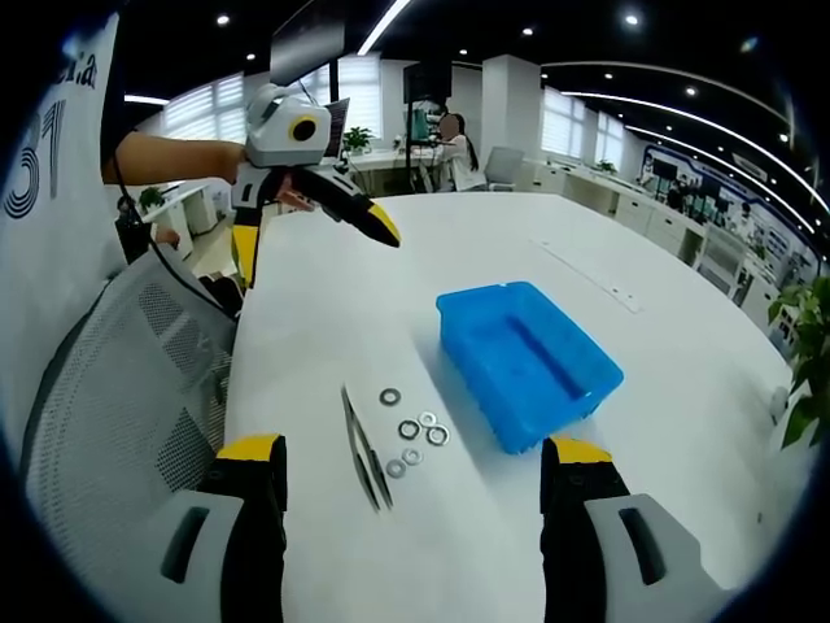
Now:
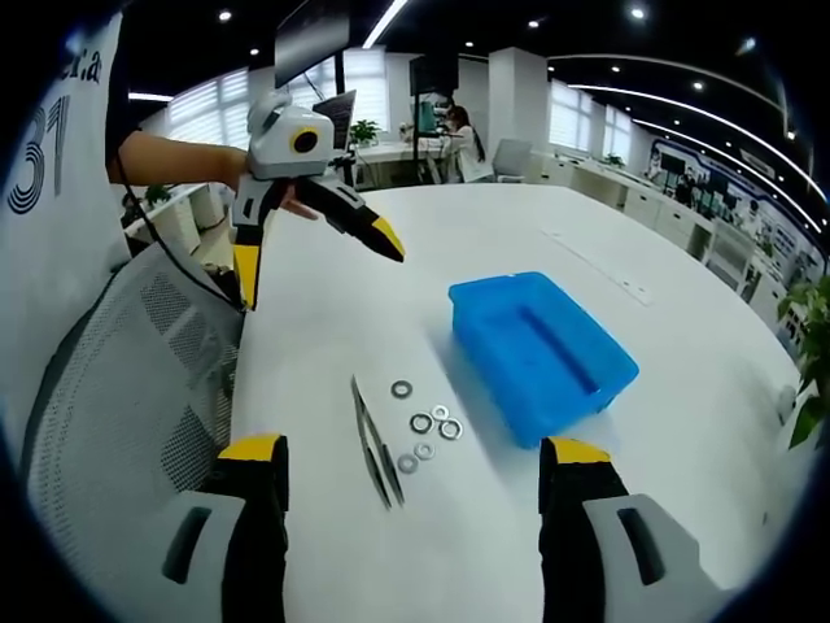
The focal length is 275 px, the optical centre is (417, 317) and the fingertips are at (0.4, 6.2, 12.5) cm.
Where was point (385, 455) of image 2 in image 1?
[373, 460]
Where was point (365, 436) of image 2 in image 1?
[354, 442]
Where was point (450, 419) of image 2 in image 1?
[437, 426]
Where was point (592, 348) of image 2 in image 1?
[578, 356]
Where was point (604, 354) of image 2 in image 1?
[591, 362]
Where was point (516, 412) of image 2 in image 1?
[502, 418]
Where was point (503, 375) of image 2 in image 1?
[489, 383]
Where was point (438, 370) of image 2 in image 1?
[427, 378]
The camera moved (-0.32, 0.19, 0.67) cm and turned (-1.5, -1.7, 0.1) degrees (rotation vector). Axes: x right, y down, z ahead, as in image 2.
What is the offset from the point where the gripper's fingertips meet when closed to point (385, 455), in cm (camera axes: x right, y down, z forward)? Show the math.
In image 1: (373, 460)
Lens distortion: too large to triangulate
Depth by eye ≈ 19.0 cm
Right of the camera ≈ -2.5 cm
Down from the camera ≈ 10.5 cm
From the fingertips = (right, down, depth) - fingertips = (-2.5, 10.5, 19.0) - (0.4, 6.2, 12.5) = (-2.9, 4.3, 6.5) cm
Between the fingers? no
